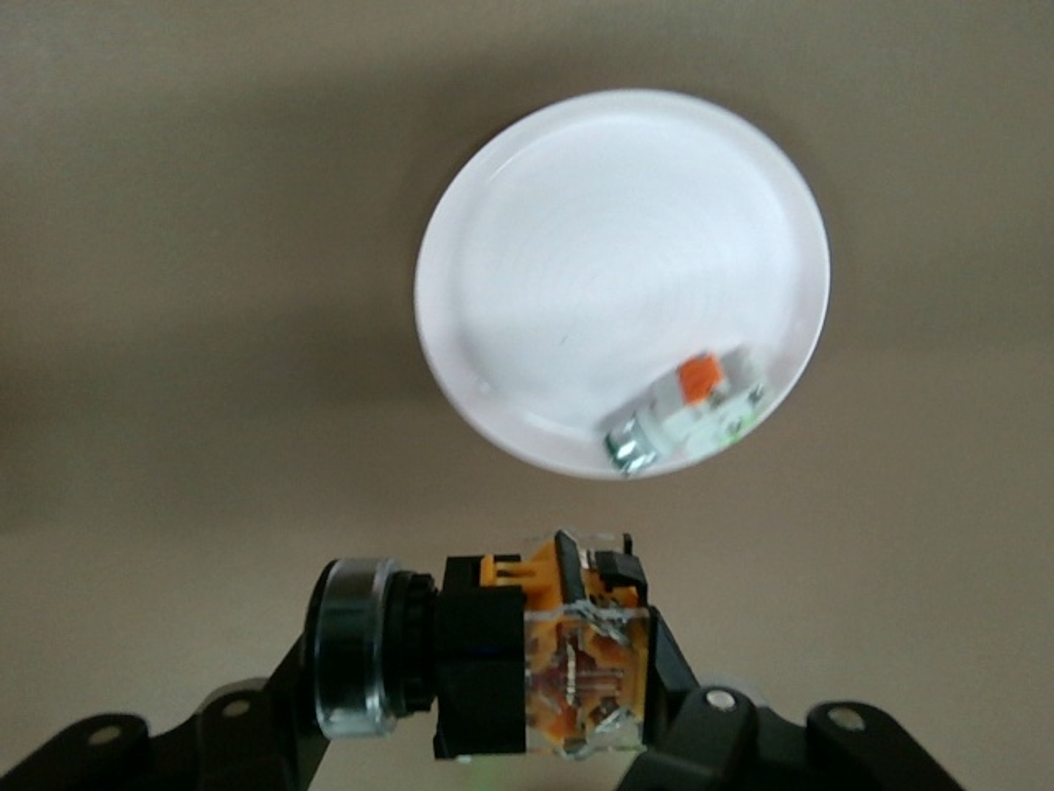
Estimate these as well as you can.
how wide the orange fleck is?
2.0 cm
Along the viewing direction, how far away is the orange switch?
11.6 cm
